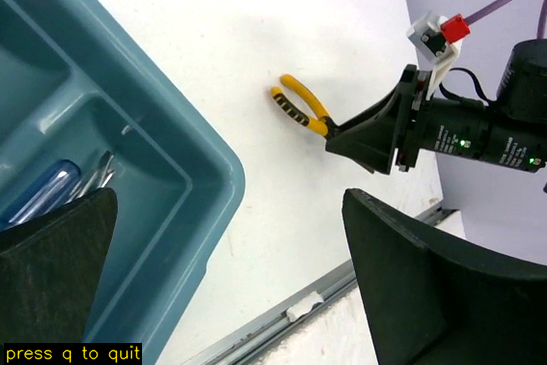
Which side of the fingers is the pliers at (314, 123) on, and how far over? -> 92 mm right
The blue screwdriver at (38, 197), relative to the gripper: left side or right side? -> Left
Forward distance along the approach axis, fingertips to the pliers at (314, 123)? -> ~231 mm
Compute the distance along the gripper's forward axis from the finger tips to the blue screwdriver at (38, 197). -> ~57 mm
